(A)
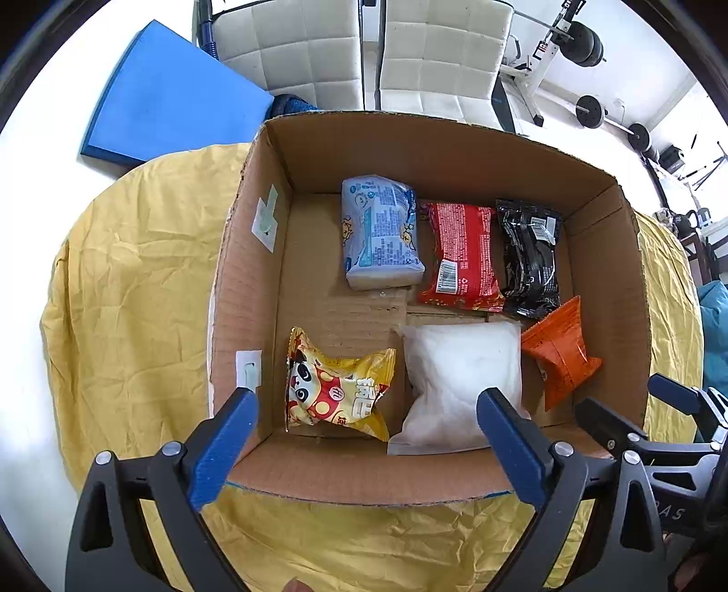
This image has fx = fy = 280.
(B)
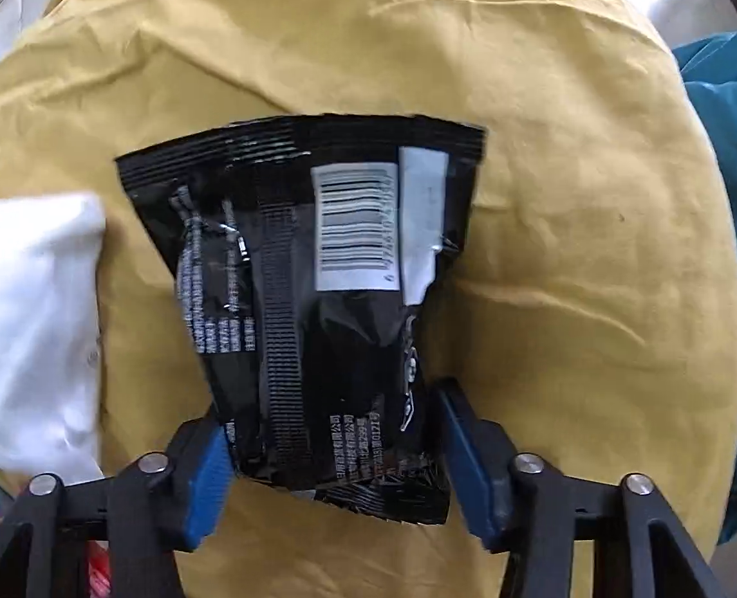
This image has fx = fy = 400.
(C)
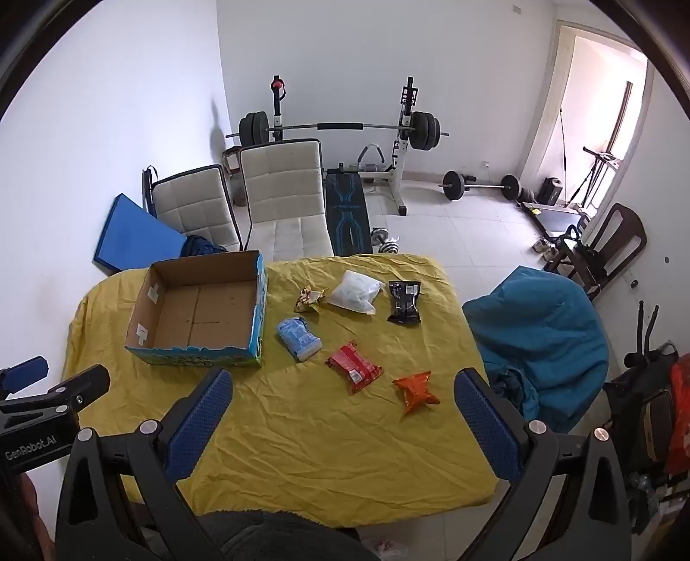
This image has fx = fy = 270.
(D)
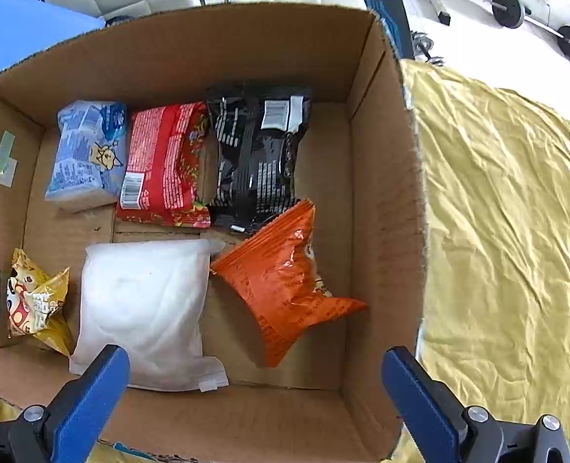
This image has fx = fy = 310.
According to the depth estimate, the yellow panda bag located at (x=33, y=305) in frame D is 16.8 cm from the camera.
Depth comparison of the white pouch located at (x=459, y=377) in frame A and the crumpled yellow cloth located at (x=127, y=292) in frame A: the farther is the crumpled yellow cloth.
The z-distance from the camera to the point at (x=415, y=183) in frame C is 237.1 cm.
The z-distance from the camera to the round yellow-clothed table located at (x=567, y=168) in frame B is 9.1 cm.
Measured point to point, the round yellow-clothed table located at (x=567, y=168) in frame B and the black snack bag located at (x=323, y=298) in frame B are 7.1 cm apart.
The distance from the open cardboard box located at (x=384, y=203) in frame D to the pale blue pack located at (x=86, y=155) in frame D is 21.6 cm.
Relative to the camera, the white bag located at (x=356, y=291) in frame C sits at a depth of 61.3 cm.
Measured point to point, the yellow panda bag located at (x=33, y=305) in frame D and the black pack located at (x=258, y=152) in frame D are 20.5 cm apart.
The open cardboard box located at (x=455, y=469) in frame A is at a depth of 16.2 cm.
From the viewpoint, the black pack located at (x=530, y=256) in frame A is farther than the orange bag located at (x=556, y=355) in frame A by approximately 3.2 cm.
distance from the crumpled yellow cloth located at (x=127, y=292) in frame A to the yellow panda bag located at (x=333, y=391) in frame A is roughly 26.9 cm
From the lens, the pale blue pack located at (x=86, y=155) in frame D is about 19.7 cm away.
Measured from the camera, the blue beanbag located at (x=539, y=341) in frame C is 58.5 cm away.
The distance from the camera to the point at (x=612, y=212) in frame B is 9.0 cm.
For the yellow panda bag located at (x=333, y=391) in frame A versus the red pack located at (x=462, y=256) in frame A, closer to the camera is the yellow panda bag.
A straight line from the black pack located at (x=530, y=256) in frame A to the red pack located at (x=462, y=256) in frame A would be 7.2 cm long.
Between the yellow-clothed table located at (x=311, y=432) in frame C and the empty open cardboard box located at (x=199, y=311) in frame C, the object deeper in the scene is the empty open cardboard box.
